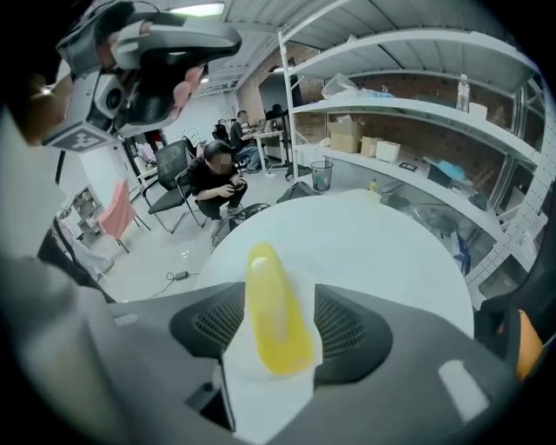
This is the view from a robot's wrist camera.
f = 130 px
<question>Find the distance between the surface at <199, 222> and the camera.</question>
<answer>135.6 cm</answer>
<question>distance camera the person at <216, 178></question>
<answer>99.0 cm</answer>
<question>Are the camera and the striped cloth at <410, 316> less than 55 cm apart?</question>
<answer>I'd need a view that shows the striped cloth, and this one doesn't.</answer>
<question>Say the depth of the surface at <334, 160>.</question>
<answer>167.8 cm</answer>
